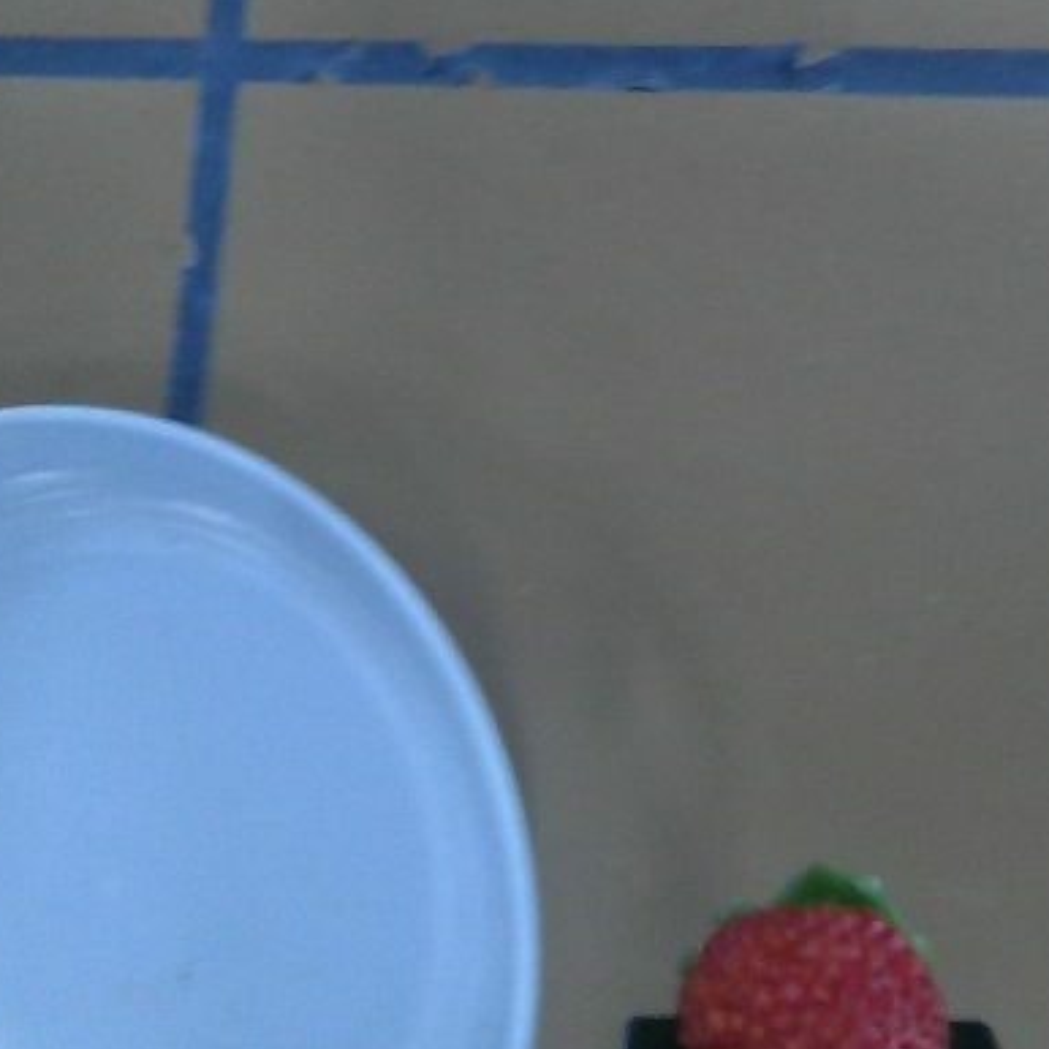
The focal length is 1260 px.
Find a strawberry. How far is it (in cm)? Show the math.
Pixel: (811, 982)
Opposite edges: (688, 968), (928, 968)
Apparent span = 928 - 688 = 240 px
Actual span: about 2.7 cm
Distance = focal length * actual span / apparent span = 1260 * 2.7 / 240 = 14.2 cm
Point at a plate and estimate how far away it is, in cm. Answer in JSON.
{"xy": [175, 811], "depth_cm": 26.7}
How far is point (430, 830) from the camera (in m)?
0.254
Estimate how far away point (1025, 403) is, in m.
0.246
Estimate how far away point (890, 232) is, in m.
0.253
